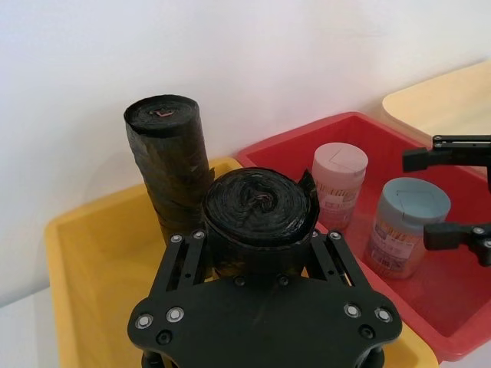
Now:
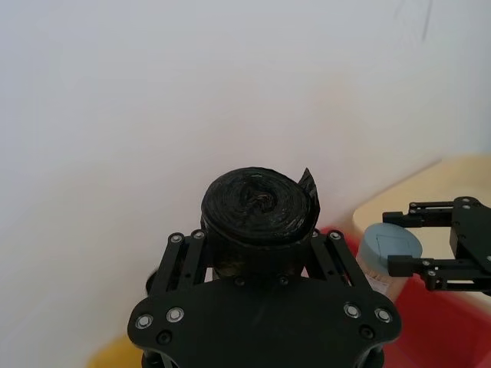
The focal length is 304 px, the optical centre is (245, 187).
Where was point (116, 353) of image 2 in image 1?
[87, 210]
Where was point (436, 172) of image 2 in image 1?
[479, 71]
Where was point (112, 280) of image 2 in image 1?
[81, 112]
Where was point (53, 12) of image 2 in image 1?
out of view
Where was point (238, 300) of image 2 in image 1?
on the gripper
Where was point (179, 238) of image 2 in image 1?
on the gripper
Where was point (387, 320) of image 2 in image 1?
on the gripper
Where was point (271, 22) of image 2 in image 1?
out of view
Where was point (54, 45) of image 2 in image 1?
out of view
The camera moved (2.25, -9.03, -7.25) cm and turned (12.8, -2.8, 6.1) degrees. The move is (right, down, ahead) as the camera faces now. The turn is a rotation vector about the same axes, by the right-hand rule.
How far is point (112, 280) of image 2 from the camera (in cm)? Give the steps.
Same point in image 1: (81, 112)
Lens distortion: small
Without the rotation = (81, 112) rotated by (-12.8, 2.8, -6.1) degrees = (100, 198)
Shift in y = 198 - 280 = -82 px
Pixels from centre = 198 - 187 = 11 px
Depth = (focal length * move down - pixels from centre * move ahead) / shift = (304 * (-9.03) - 11 * (-7.25)) / (-82) = (-2745.12 - (-79.75)) / (-82) = -2665.37 / (-82) = 32.5 cm
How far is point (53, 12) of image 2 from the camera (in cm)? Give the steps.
Same point in image 1: out of view, so can't triangulate
Depth by eye: about 22.7 cm
